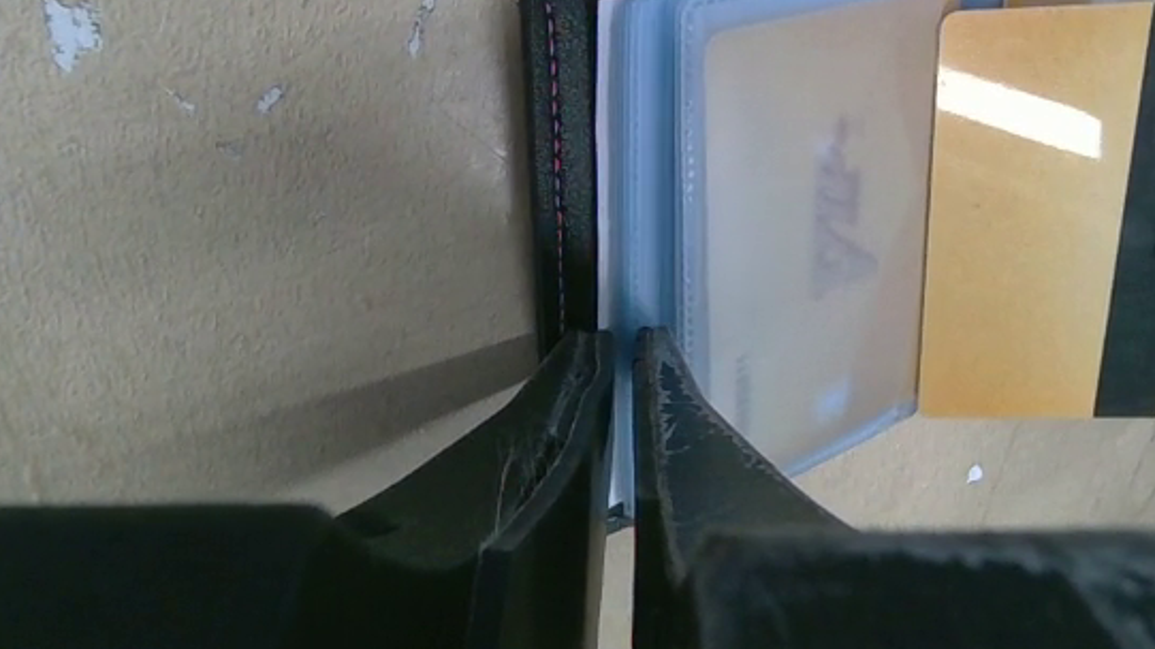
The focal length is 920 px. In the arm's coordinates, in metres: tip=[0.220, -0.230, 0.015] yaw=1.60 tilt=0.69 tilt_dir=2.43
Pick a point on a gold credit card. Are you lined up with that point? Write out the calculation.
Gold credit card: at (1092, 120)
Spot straight below the gripper: (599, 328)
Gap right in the image ≈ 0.082 m
Gap up in the image ≈ 0.033 m
Image right, in the arm's axes = (cos(yaw), sin(yaw)) = (cos(1.60), sin(1.60)) = (-0.029, 1.000)
Image up, in the arm's axes = (-sin(yaw), cos(yaw)) = (-1.000, -0.029)
Move = gap right × image right + gap up × image up = 0.082 × (-0.029, 1.000) + 0.033 × (-1.000, -0.029) = (-0.035, 0.081) m
Goal = tip + move = (0.220, -0.230) + (-0.035, 0.081) = (0.185, -0.149) m
Length of the move = √((-0.035)² + 0.081²) = 0.088 m
Lined up (within 0.02 m)? 0.088 ≥ 0.02, so no
